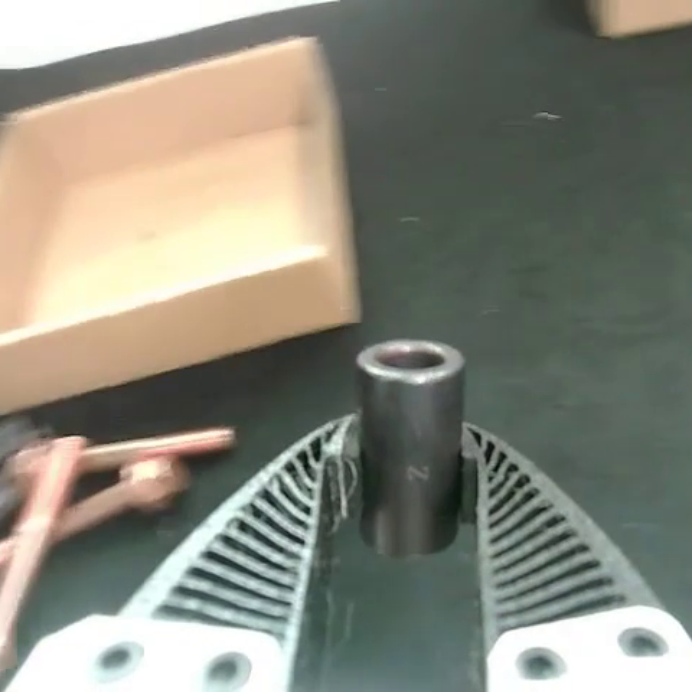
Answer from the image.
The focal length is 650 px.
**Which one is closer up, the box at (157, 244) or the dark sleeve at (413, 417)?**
Closer: the dark sleeve

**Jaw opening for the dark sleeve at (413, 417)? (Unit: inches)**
0.7 inches wide.

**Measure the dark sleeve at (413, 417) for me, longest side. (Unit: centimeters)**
Approximately 4.0 centimeters.

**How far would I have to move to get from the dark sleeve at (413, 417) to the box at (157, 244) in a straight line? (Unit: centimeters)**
It comes to 26.4 centimeters.

